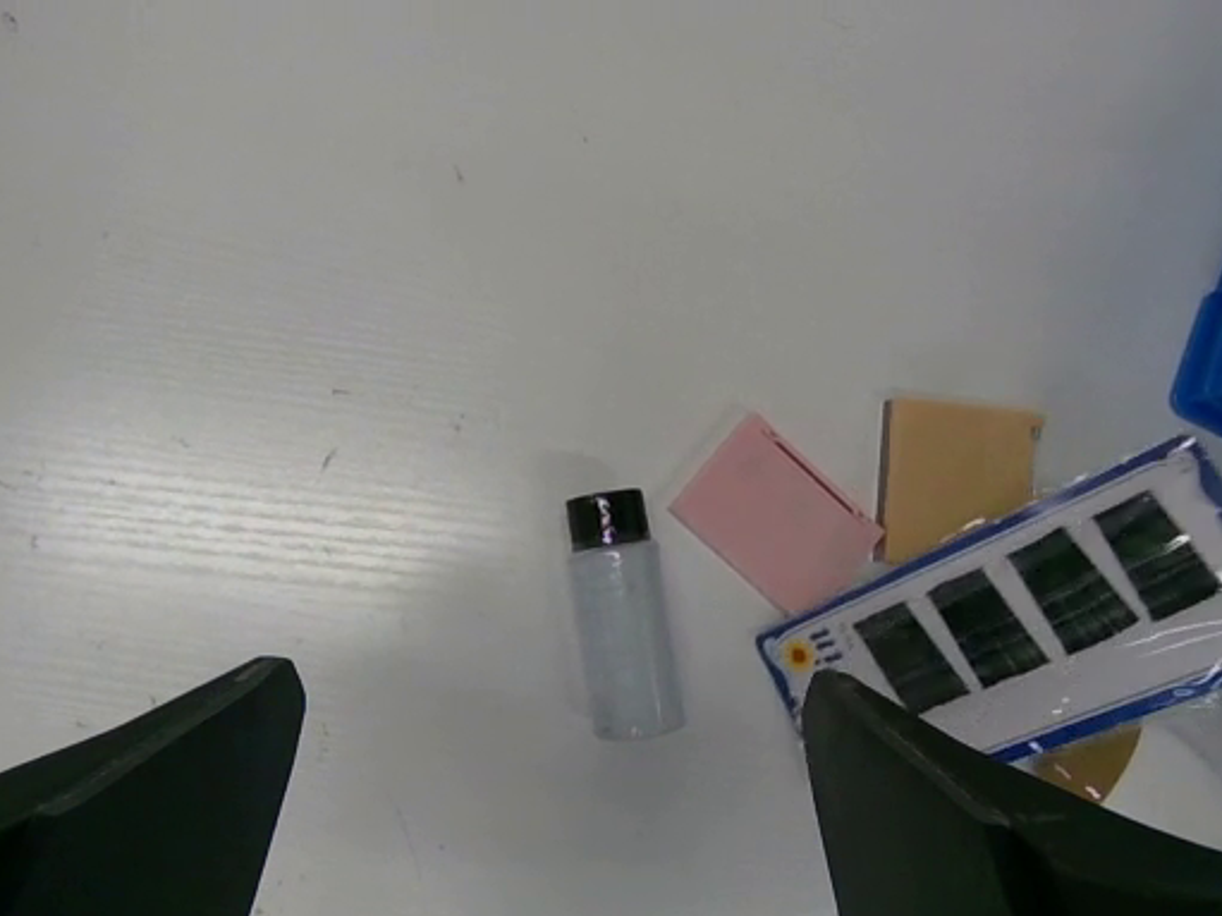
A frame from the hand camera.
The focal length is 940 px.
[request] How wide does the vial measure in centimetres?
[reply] 3.2 cm
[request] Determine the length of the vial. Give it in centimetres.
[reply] 9.0 cm
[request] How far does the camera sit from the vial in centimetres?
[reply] 33.8 cm
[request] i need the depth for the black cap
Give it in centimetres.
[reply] 33.8 cm
